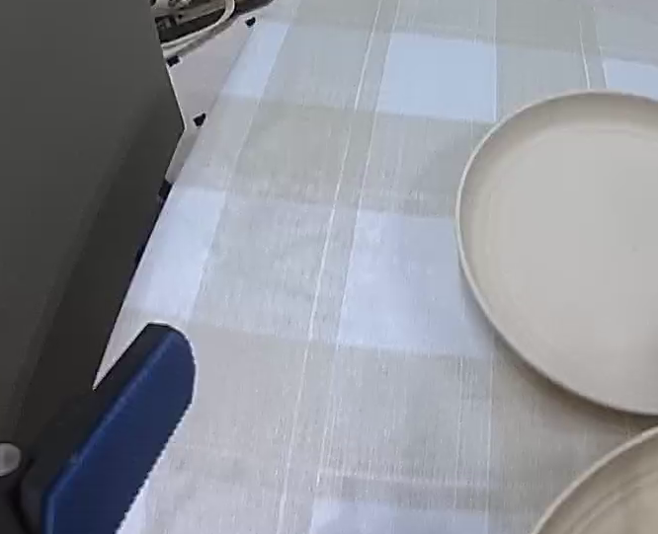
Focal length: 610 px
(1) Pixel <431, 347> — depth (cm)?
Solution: 27.4 centimeters
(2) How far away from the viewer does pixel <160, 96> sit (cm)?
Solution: 58.1 centimeters
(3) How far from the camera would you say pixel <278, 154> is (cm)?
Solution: 33.6 centimeters
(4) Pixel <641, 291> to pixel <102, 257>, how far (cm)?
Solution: 42.9 centimeters
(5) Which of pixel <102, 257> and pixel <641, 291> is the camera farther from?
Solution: pixel <102, 257>
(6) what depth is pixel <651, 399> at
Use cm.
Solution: 24.9 centimeters
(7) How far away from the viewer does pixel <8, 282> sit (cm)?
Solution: 37.6 centimeters
